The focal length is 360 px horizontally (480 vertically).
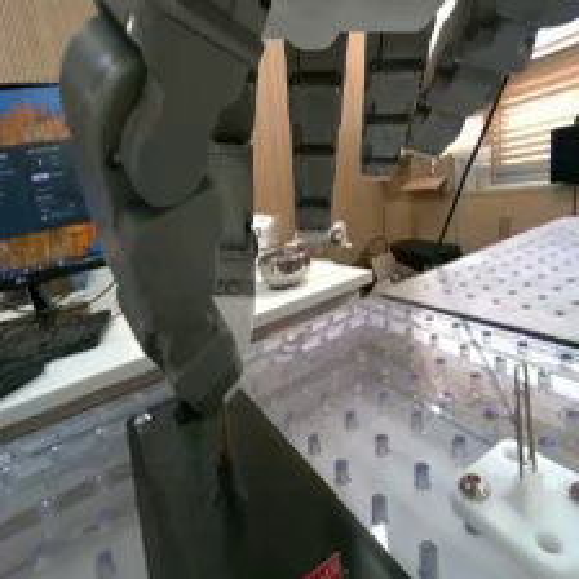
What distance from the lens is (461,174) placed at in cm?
273.9

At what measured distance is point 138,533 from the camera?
152mm

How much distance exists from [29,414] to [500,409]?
21.69 inches

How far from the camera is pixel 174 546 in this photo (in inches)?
5.06

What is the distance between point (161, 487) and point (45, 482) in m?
0.09

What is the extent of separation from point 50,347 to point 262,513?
62.2cm

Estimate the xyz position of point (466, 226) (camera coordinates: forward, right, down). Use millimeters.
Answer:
(2705, 1329, -359)

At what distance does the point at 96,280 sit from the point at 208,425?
1.05 metres

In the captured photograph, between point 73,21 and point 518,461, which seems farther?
point 73,21

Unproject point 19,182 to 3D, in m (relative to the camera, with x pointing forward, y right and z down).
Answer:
(0.762, -0.595, -0.174)

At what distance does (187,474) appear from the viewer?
16.2cm

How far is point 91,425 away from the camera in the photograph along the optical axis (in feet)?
0.77

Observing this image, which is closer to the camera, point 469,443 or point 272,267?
point 469,443

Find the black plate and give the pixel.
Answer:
(290,497)

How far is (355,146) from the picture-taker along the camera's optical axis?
3.23 meters

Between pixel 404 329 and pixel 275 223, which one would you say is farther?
pixel 275 223

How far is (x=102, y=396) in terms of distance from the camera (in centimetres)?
53.4

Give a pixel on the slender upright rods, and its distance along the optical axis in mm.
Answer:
[520,432], 126 mm

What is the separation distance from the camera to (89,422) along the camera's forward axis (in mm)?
239

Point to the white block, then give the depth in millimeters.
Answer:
(513,505), 120 millimeters
